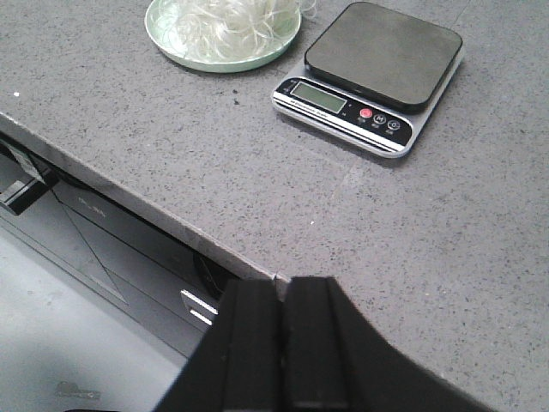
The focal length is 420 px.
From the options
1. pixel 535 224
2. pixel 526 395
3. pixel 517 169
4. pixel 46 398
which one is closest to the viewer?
pixel 526 395

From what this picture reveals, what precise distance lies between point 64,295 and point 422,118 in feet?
3.471

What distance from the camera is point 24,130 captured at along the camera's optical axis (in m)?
0.424

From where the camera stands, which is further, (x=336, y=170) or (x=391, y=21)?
(x=391, y=21)

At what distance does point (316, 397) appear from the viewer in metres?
0.073

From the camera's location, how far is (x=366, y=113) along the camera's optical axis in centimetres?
41.3

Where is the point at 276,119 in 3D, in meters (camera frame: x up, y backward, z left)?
(0.079, -0.436, -0.005)

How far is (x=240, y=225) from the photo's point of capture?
0.362 m

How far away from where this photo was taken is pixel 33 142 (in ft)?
1.419

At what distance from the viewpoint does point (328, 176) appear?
0.395 m

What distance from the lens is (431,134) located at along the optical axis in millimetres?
430

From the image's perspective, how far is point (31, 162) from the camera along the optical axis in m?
0.551

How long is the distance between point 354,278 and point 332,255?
0.084 ft

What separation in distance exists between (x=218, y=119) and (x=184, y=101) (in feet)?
0.152

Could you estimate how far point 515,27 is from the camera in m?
0.547

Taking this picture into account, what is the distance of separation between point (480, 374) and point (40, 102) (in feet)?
1.532

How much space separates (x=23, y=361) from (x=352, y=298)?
1024mm

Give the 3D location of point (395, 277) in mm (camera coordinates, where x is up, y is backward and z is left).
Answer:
(-65, -338, -99)

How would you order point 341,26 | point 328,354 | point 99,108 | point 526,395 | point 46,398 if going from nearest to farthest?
point 328,354 < point 526,395 < point 99,108 < point 341,26 < point 46,398

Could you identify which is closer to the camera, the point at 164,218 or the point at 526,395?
the point at 526,395

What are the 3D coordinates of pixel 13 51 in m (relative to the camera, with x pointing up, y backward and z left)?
(0.165, -0.488, 0.297)

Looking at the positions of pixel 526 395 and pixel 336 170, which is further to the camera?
pixel 336 170

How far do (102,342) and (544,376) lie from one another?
1.012m
